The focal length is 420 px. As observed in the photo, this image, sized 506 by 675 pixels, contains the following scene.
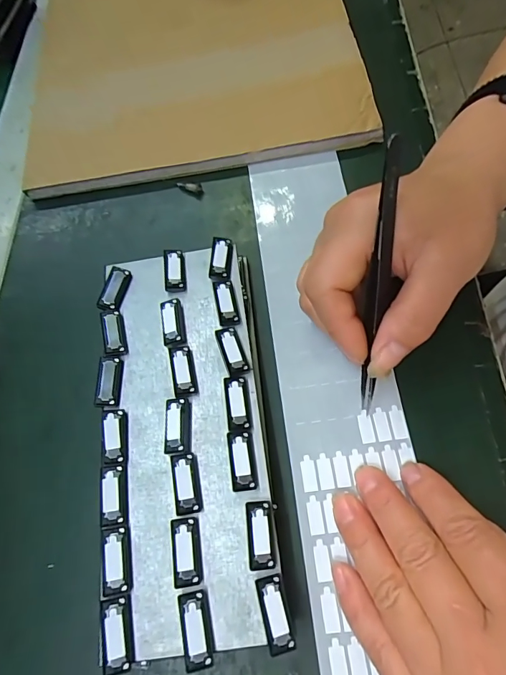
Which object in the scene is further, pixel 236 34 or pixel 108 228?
pixel 236 34

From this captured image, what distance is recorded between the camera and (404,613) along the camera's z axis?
16.1 cm

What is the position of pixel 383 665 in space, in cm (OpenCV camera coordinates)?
(5.0, 12.6, 16.2)

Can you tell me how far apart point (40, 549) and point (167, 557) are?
0.236 feet

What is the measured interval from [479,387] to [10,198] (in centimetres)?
33.1

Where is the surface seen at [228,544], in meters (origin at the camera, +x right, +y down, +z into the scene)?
(-0.011, 0.092, 0.187)

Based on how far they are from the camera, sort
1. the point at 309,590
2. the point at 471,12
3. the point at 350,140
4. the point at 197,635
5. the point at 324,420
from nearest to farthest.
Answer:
1. the point at 197,635
2. the point at 309,590
3. the point at 324,420
4. the point at 350,140
5. the point at 471,12

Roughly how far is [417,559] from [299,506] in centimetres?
5.9

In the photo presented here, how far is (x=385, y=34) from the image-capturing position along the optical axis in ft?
1.120

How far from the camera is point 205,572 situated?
0.184 meters

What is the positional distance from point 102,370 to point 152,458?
0.174 ft

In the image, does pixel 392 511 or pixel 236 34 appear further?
pixel 236 34

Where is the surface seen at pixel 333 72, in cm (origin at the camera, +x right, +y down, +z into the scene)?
(6.0, -19.9, 31.7)

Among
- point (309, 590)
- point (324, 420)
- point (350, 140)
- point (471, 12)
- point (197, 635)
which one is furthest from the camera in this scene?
point (471, 12)

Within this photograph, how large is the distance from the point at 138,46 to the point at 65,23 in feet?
0.233

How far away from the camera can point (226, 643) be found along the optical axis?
0.172m

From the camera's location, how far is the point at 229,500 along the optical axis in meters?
0.194

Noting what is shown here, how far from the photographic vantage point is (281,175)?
0.969 ft

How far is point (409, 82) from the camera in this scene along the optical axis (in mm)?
320

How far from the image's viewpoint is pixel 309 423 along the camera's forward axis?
222 mm

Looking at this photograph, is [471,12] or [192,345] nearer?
[192,345]

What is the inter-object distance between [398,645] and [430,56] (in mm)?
1740

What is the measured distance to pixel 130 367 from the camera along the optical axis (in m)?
0.227
